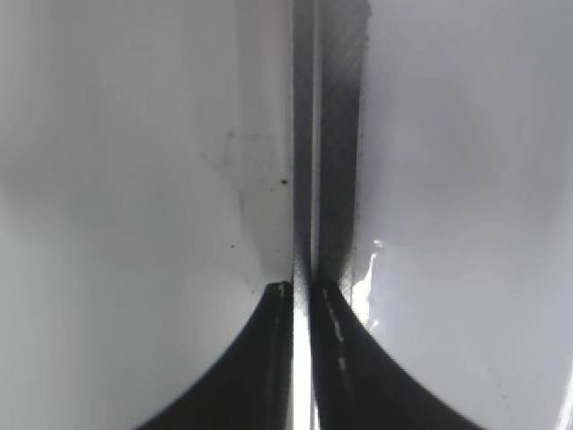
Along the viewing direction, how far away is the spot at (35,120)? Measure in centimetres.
10.8 cm.
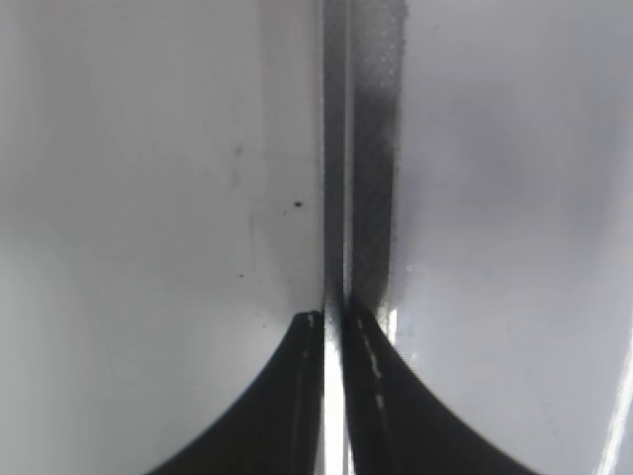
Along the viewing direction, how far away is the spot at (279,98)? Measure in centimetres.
10.4 cm.
